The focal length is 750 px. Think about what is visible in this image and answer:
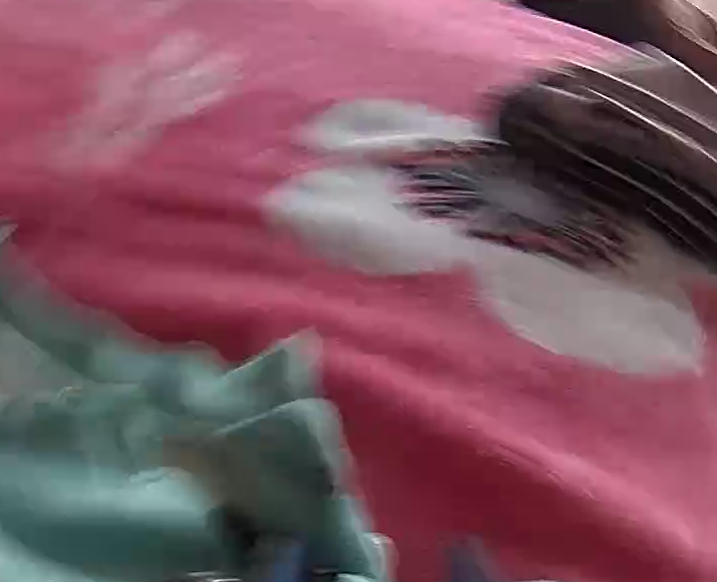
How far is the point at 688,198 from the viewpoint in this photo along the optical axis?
1.081 ft

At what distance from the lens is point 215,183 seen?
0.310 meters

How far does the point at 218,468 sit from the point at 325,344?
74 mm

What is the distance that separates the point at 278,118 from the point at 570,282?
0.179m

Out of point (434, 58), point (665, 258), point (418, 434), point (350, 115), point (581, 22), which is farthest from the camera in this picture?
point (581, 22)

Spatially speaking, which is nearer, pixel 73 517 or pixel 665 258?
pixel 73 517

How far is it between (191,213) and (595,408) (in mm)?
167

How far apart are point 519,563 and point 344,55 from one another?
0.395 metres

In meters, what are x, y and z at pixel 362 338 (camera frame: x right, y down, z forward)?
(0.001, 0.015, 0.232)

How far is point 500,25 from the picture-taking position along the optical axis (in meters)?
0.638

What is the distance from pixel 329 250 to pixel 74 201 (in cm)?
10.5

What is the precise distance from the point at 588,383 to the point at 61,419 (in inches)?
6.23

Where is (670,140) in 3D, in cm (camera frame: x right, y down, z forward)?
(14.8, -7.5, 33.1)

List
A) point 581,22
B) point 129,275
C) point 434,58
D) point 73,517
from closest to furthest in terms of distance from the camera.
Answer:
point 73,517 < point 129,275 < point 434,58 < point 581,22

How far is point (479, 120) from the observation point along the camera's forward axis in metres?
0.414

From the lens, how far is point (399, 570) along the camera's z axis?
157mm

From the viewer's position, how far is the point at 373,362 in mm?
220

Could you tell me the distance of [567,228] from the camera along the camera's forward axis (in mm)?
319

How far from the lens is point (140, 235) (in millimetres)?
268

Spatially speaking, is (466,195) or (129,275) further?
(466,195)

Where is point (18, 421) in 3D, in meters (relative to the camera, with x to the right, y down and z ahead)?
(-0.081, 0.029, 0.163)

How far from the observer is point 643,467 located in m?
0.199

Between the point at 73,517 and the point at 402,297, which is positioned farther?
the point at 402,297
